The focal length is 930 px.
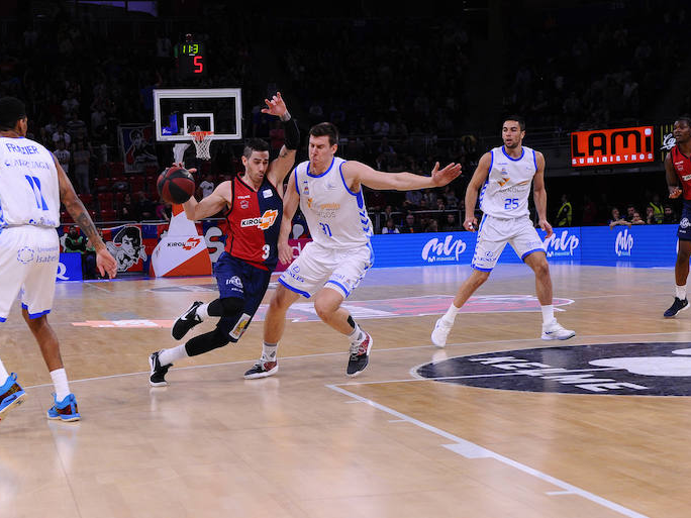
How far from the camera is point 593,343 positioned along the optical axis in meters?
8.56

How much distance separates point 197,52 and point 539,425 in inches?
690

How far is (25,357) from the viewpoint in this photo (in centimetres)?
874

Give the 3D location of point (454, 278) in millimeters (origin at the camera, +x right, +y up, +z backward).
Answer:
(2172, -384, -18683)

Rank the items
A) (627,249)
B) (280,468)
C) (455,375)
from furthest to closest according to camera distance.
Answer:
(627,249)
(455,375)
(280,468)

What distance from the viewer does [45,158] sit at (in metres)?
5.69

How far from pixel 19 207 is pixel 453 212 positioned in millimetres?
21147

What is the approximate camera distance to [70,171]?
24.4 meters

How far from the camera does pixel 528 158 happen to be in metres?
9.08

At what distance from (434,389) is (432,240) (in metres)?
17.9

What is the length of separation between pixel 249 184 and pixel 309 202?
49 cm

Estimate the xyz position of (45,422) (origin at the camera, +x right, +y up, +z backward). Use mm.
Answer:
(-1839, -1005, -5705)

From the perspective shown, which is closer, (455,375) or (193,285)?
(455,375)

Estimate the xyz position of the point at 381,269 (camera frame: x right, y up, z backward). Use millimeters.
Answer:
(875, -247, -22762)

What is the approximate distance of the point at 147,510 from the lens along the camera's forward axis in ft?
12.3

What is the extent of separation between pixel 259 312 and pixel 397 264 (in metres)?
11.4

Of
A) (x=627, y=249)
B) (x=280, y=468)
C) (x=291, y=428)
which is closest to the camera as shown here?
(x=280, y=468)

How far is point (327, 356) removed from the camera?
27.2 ft

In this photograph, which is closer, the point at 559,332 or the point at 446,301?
the point at 559,332

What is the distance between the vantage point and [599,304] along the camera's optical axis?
12.3 metres

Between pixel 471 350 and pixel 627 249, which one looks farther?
pixel 627 249

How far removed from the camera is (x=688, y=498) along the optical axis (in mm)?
3731

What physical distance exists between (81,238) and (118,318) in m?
10.3
